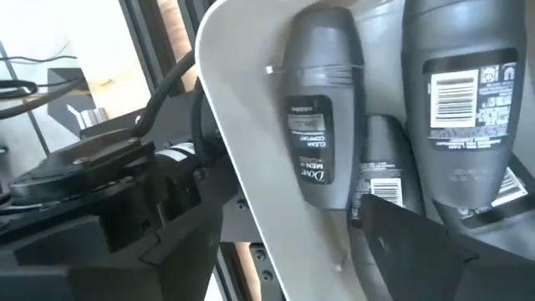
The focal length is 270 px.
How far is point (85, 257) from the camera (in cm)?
8.3
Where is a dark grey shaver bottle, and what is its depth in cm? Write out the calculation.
Position in the image: (323, 99)
Edge pixels: (284, 108), (363, 105)
Apparent size = sqrt((363 - 284)^2 + (108 - 105)^2) = 79 px
True size: about 3.9 cm
Depth = focal length * true size / apparent size = 270 * 3.9 / 79 = 13.3 cm
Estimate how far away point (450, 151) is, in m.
0.117
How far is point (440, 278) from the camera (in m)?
0.064
